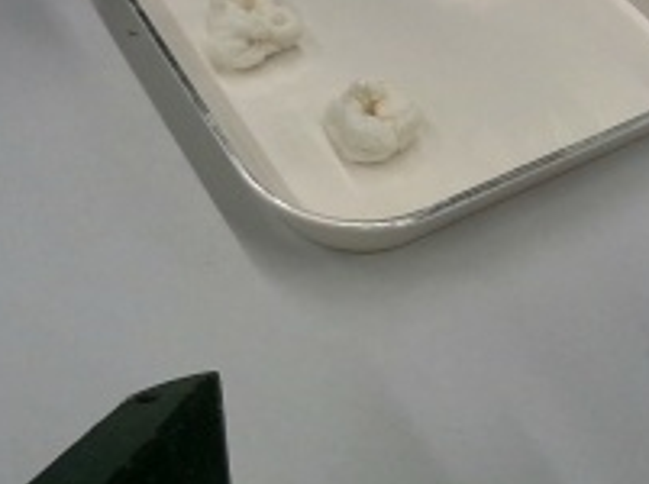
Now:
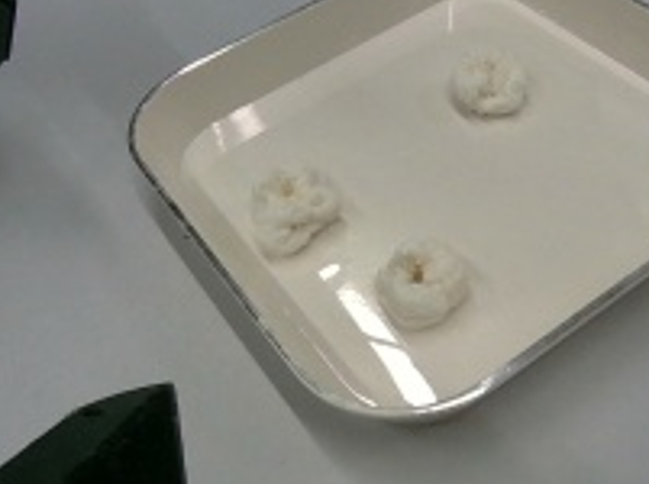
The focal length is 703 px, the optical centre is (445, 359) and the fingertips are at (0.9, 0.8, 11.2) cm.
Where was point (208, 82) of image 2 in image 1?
out of view
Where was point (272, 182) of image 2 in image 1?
out of view
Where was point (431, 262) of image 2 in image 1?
[387, 99]
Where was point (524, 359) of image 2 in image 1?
[461, 200]
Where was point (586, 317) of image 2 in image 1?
[526, 174]
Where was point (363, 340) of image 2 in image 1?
[305, 161]
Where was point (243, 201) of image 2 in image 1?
[198, 9]
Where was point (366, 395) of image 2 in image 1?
[302, 211]
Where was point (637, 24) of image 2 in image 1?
out of view
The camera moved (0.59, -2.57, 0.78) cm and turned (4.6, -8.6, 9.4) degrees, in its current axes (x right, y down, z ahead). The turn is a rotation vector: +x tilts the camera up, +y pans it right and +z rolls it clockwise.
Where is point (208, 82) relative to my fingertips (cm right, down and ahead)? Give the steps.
In image 1: out of view, so can't triangulate
Estimated depth ≈ 21.9 cm
Right of the camera = (x - centre x) · depth / focal length = (208 - 445) · 21.9 / 703 = -7.4 cm
Down from the camera = (y - centre y) · depth / focal length = (82 - 359) · 21.9 / 703 = -8.6 cm
From the fingertips = (right, down, depth) - fingertips = (-7.4, -8.6, 21.9) - (0.9, 0.8, 11.2) = (-8.3, -9.4, 10.7) cm
Between the fingers? no
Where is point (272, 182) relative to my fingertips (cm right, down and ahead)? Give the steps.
In image 1: out of view, so can't triangulate
Estimated depth ≈ 19.3 cm
Right of the camera = (x - centre x) · depth / focal length = (272 - 445) · 19.3 / 703 = -4.7 cm
Down from the camera = (y - centre y) · depth / focal length = (182 - 359) · 19.3 / 703 = -4.9 cm
From the fingertips = (right, down, depth) - fingertips = (-4.7, -4.9, 19.3) - (0.9, 0.8, 11.2) = (-5.6, -5.7, 8.1) cm
Between the fingers? no
